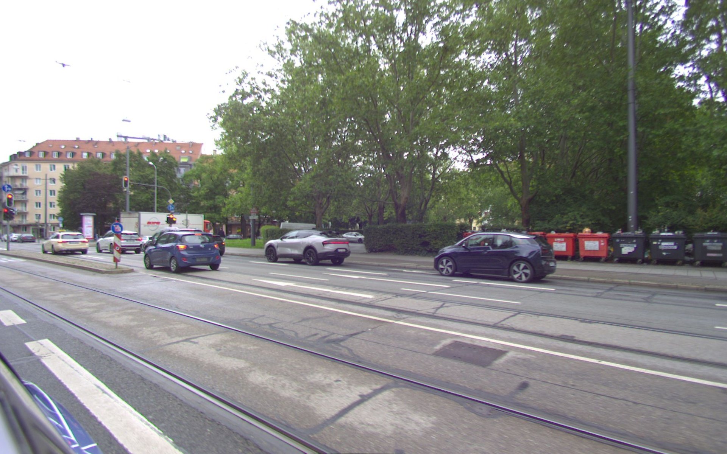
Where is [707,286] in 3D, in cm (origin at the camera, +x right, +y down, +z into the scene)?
(978, 167, 1058)

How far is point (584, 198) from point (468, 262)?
12.9m

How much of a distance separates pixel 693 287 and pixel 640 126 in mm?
9379

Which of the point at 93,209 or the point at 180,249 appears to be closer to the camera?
the point at 180,249

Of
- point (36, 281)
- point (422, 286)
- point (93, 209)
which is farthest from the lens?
point (93, 209)

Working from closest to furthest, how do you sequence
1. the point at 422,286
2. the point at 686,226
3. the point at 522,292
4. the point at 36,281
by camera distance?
the point at 522,292
the point at 422,286
the point at 36,281
the point at 686,226

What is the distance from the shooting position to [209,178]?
6843 cm

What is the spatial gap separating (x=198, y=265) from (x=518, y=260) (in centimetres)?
1077

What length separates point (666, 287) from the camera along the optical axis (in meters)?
10.7

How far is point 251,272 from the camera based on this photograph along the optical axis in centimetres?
1356

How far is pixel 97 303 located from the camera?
7.67 metres

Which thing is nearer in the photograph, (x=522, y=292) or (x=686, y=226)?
(x=522, y=292)

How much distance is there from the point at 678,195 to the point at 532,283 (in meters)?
12.4

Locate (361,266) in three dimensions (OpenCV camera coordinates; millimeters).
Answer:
(146, 1837, 17660)

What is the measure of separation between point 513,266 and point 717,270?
8.38m

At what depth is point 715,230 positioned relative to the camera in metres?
14.5

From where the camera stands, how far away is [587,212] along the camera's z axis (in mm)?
19352

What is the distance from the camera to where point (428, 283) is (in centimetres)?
1085

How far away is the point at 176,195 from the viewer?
67.6 metres

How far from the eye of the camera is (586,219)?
59.7 ft

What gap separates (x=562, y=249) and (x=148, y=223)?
130ft

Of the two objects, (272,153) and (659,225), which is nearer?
(659,225)

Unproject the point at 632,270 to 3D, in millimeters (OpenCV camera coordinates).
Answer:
(10129, 1606, 13926)
